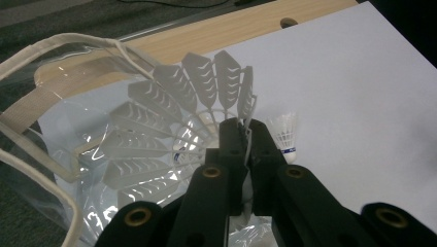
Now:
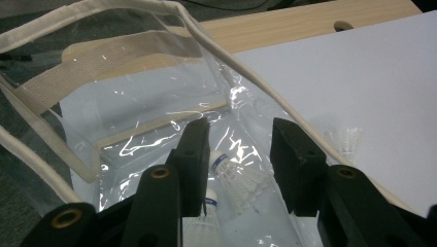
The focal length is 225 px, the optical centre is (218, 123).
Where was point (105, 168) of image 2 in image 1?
[85, 170]
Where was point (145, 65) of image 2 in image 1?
[111, 77]
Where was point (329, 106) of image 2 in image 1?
[275, 96]
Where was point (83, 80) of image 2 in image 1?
[54, 101]
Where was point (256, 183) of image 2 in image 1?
hidden
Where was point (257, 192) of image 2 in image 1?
hidden
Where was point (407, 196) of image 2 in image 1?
[340, 164]
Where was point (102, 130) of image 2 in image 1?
[78, 138]
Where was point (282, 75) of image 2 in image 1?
hidden
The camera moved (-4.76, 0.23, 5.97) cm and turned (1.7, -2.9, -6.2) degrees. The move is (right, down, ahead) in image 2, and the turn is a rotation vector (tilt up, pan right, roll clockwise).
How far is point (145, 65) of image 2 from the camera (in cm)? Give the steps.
In image 1: (111, 77)
Lens distortion: small
Corrected for the turn = (111, 77) rotated by (-1.7, 2.9, 6.2) degrees = (130, 74)
Parallax in x = 130 - 145 = -15 px
Pixels from centre = 130 - 218 = -88 px
Depth = (focal length · move right - pixels from centre · move ahead) / parallax = (225 · (-4.76) - (-88) · 5.97) / (-15) = (-1071 - (-525.36)) / (-15) = -545.64 / (-15) = 36.4 cm
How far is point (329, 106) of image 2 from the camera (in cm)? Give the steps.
In image 1: (275, 96)
Lens distortion: small
Corrected for the turn = (275, 96) rotated by (-1.7, 2.9, 6.2) degrees = (289, 109)
Parallax in x = 289 - 329 = -40 px
Pixels from centre = 289 - 218 = 71 px
Depth = (focal length · move right - pixels from centre · move ahead) / parallax = (225 · (-4.76) - 71 · 5.97) / (-40) = (-1071 - 423.87) / (-40) = -1494.87 / (-40) = 37.4 cm
